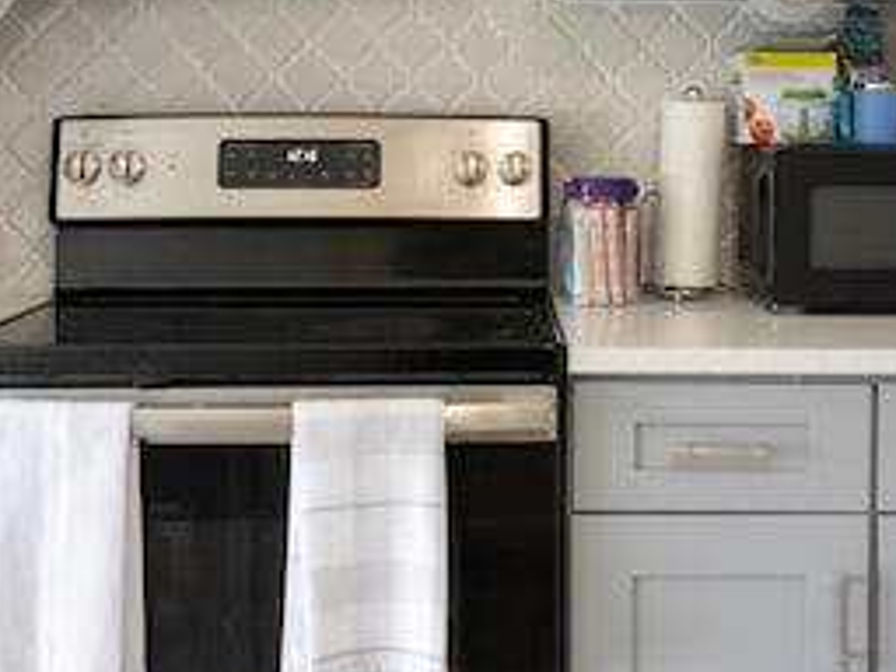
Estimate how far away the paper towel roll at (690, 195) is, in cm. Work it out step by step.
Edge pixels: (695, 95), (684, 296)
Real size ≈ 31.6 cm
Size in pixels = √((695 − 684)² + (296 − 95)²) = 201 px
Focal length ≈ 1490 px
Depth = focal length × real size ÷ size in pixels = 1490 × 31.6 ÷ 201 = 234.2 cm
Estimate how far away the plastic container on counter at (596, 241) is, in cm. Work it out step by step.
Edge pixels: (602, 175), (600, 307)
Real size ≈ 20.1 cm
Size in pixels = √((602 − 600)² + (307 − 175)²) = 132 px
Depth = focal length × real size ÷ size in pixels = 1490 × 20.1 ÷ 132 = 226.9 cm
